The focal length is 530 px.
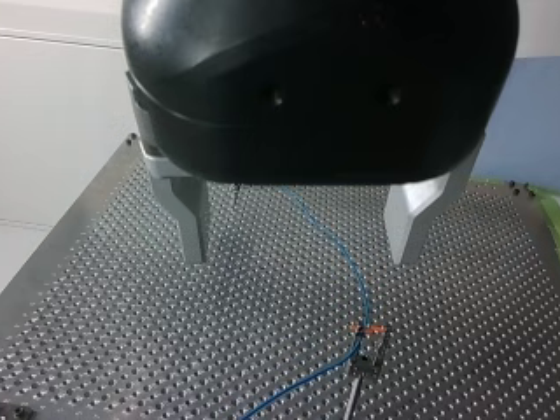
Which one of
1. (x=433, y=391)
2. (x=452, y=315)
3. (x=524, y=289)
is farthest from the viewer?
(x=524, y=289)

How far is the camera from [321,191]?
986 mm

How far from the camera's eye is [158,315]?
68.1cm

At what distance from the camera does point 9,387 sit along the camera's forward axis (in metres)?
0.569

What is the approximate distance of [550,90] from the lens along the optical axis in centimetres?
121.5

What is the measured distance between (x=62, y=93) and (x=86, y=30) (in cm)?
21.5

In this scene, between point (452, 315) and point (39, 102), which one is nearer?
point (452, 315)

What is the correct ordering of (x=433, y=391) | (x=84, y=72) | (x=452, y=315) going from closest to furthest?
(x=433, y=391) → (x=452, y=315) → (x=84, y=72)

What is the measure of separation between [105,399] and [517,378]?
48.5cm

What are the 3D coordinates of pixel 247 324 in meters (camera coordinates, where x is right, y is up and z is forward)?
(-0.042, -0.149, 0.684)

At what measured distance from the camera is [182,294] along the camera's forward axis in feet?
2.361

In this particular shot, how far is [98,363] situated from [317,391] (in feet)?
0.840

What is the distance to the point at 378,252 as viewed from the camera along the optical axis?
84.3 centimetres

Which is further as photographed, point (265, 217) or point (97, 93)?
point (97, 93)

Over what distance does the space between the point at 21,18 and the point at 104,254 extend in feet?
3.639

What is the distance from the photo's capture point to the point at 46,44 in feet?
5.012

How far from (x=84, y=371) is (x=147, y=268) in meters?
0.191

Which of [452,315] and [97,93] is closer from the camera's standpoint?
[452,315]

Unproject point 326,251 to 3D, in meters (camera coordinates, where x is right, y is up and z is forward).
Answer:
(0.072, -0.064, 0.833)

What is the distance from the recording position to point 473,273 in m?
0.819

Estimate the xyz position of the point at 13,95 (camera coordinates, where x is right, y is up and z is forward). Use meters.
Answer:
(-0.823, 0.354, 1.628)

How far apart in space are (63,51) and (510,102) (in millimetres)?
1206

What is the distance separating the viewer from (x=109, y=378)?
1.942ft
